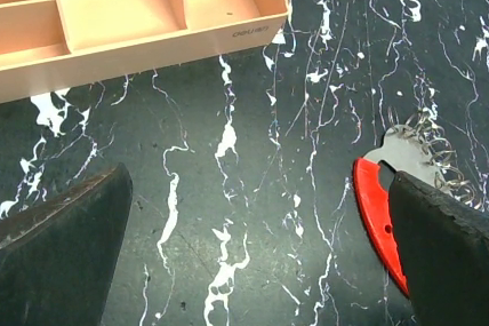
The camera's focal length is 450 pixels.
If I push the red grip from its left side, will it move away from the centre or toward the centre of the photo?
A: toward the centre B: away from the centre
-> B
Suppose the robot wants the silvery coil spring to leave its view as fast as possible. Should it rotate the camera left or right?
A: left B: right
-> A
If I push the silvery coil spring from its left side, will it move toward the centre or away from the centre of the photo?
A: toward the centre B: away from the centre
-> B
